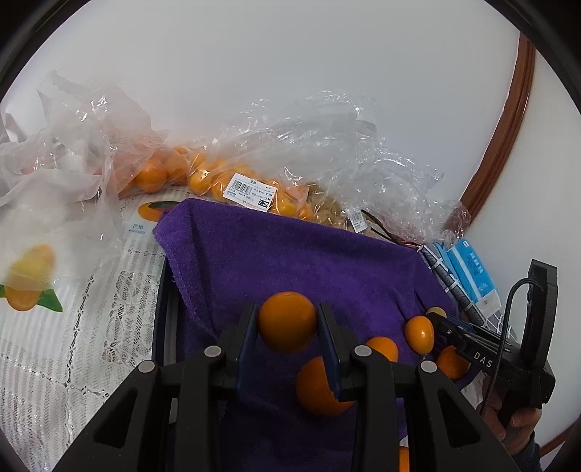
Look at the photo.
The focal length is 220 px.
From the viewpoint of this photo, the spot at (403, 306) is 23cm away.
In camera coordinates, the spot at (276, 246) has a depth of 22cm.
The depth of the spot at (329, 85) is 28cm.
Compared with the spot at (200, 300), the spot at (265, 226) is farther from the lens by 8cm.
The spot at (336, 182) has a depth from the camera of 33cm.
